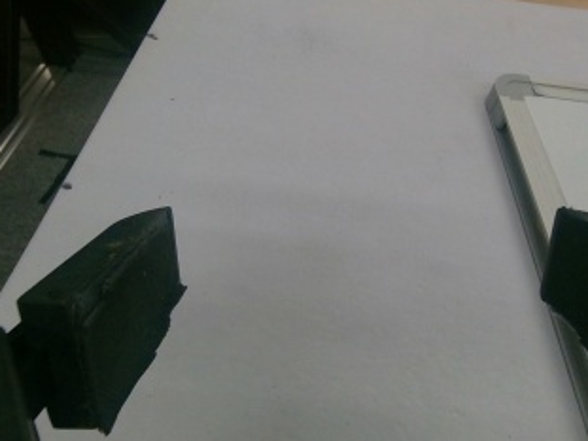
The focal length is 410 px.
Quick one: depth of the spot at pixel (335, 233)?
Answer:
18.6 centimetres
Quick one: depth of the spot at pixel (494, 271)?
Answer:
17.9 centimetres
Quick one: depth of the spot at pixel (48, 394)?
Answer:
6.3 centimetres
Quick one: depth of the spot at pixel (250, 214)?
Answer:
18.9 centimetres
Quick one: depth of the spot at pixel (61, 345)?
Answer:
6.2 centimetres
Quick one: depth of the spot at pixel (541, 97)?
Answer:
23.5 centimetres
